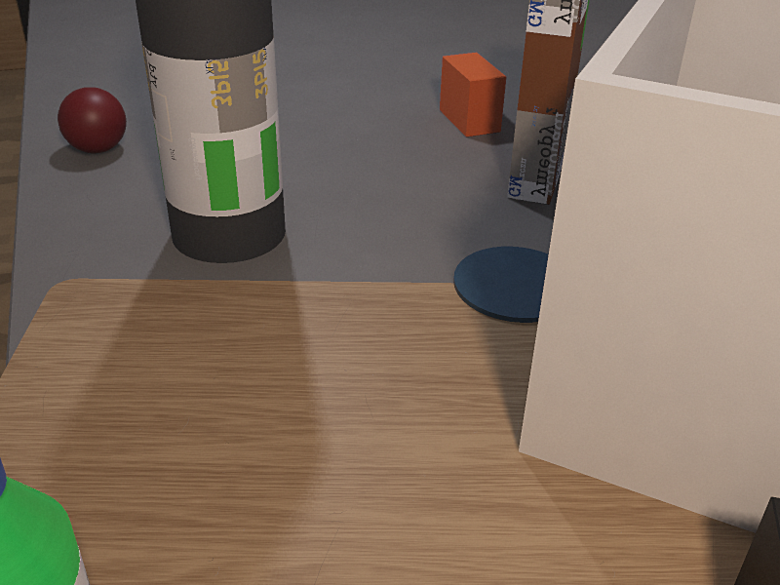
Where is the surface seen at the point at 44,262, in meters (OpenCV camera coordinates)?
(-0.255, -0.022, 0.627)

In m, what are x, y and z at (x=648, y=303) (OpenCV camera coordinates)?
(0.120, 0.005, 0.394)

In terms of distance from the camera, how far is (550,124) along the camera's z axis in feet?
2.202

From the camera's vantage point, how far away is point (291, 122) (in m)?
0.834

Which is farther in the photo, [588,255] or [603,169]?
[588,255]

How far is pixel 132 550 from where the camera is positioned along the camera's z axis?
0.422 metres

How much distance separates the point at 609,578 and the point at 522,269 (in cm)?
26.2

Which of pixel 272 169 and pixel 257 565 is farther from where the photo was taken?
pixel 272 169

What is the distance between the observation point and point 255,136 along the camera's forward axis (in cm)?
58.6

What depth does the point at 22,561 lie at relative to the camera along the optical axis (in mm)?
281

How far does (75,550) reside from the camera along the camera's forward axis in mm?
307

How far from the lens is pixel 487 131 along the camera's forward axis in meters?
0.818

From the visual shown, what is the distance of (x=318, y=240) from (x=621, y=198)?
328 millimetres

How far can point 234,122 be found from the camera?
57.0 centimetres

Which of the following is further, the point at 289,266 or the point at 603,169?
the point at 289,266

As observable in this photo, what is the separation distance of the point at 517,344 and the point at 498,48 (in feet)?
1.846

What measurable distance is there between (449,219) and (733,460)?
32.7 centimetres
